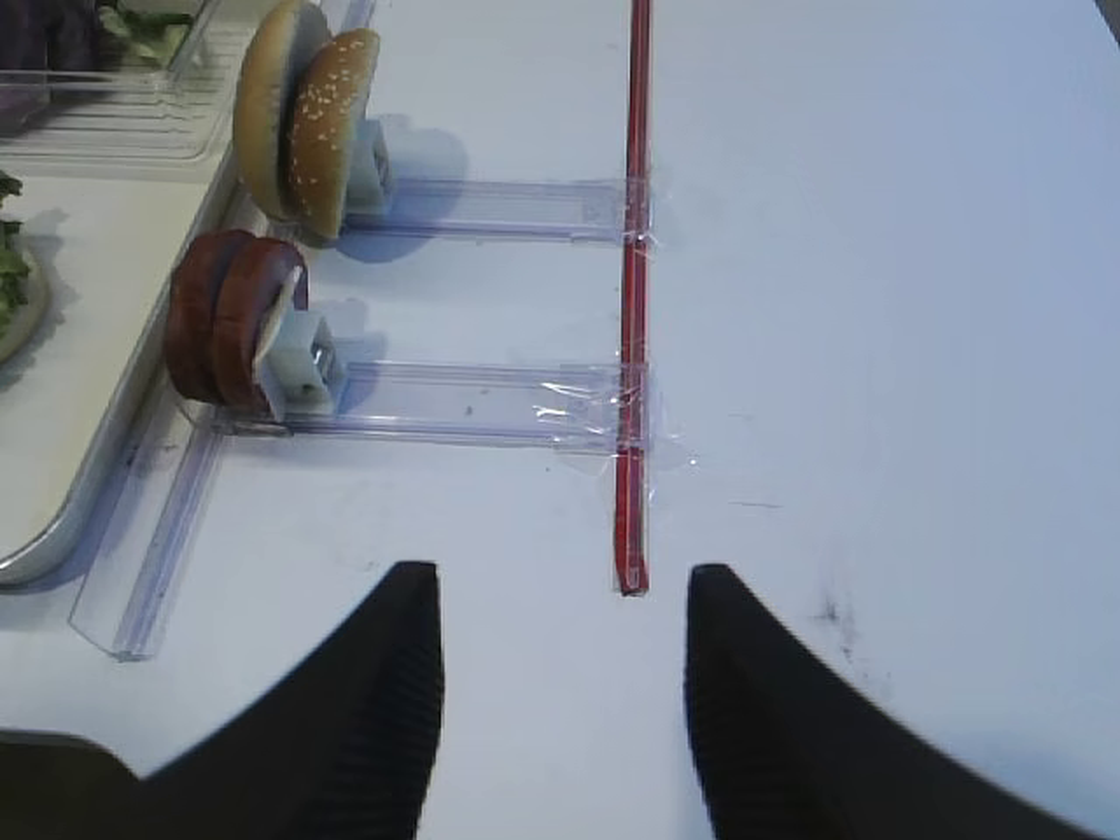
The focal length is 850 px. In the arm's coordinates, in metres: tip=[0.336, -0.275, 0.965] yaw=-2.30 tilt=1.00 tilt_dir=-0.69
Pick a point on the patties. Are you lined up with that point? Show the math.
Patties: at (237, 322)
Spot straight below the gripper: (591, 834)
Gap right in the picture ≈ -0.117 m
Gap up in the picture ≈ 0.149 m
Picture right, in the arm's axes = (cos(yaw), sin(yaw)) = (cos(-2.30), sin(-2.30)) = (-0.666, -0.746)
Picture up, in the arm's axes = (-sin(yaw), cos(yaw)) = (0.746, -0.666)
Move = gap right × picture right + gap up × picture up = -0.117 × (-0.666, -0.746) + 0.149 × (0.746, -0.666) = (0.189, -0.012) m
New position = tip + move = (0.336, -0.275) + (0.189, -0.012) = (0.525, -0.287) m
Distance to move = √(0.189² + (-0.012)²) = 0.189 m
Lined up (within 0.02 m)? 0.189 ≥ 0.02, so no
